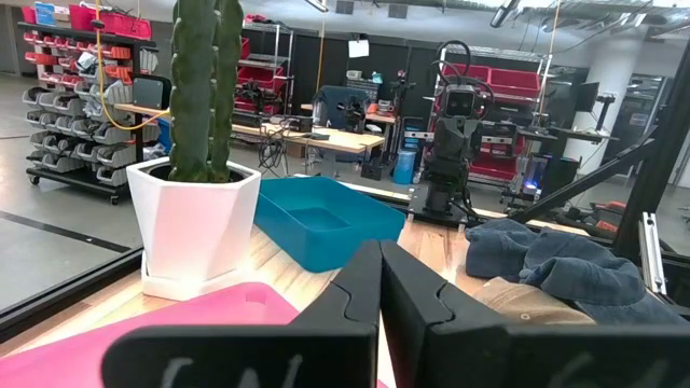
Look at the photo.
The tan hat @ (523, 303) sits 38.4 centimetres from the gripper's fingertips.
